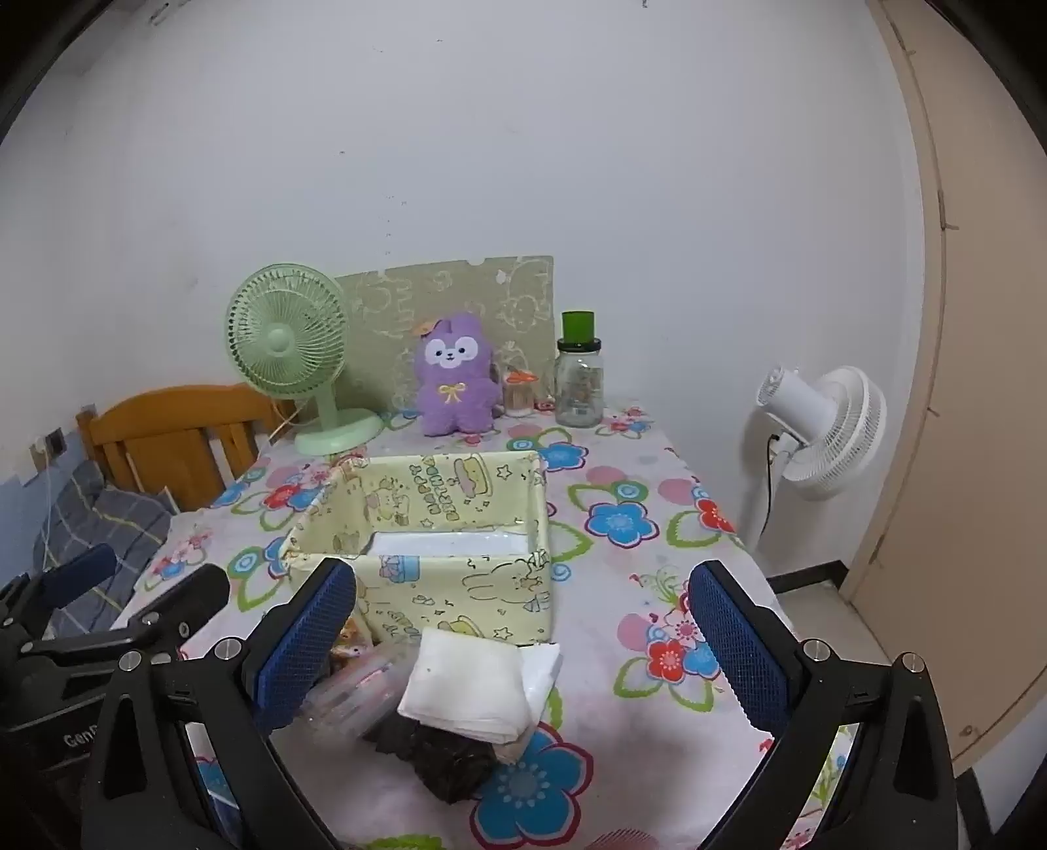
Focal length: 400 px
1. If you measured from the camera, would the purple plush or the yellow cartoon-print fabric basket be closer?
yellow cartoon-print fabric basket
2. Please report the distance between the lens and the white cloth at 466,682. I need it in centimeters. Just the number.
22.1
3. Teleop here, how wide is the purple plush so I can set the jaws, in centimeters? Just the number.
12.8
